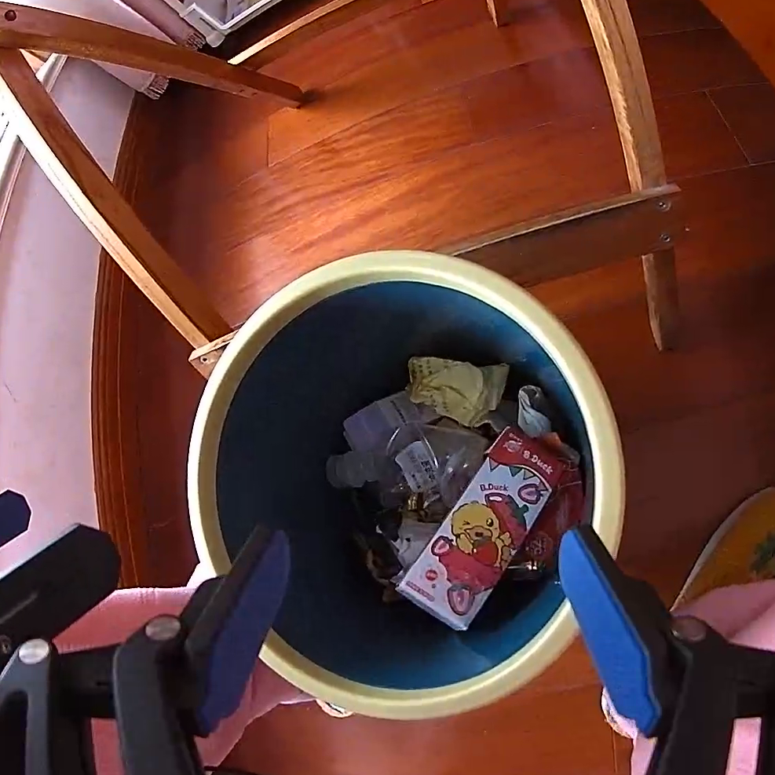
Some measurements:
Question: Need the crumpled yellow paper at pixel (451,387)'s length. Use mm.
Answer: Approx. 72 mm.

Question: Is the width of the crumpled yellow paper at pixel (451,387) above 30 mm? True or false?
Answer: True.

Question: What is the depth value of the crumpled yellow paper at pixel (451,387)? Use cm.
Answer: Approx. 35.5 cm.

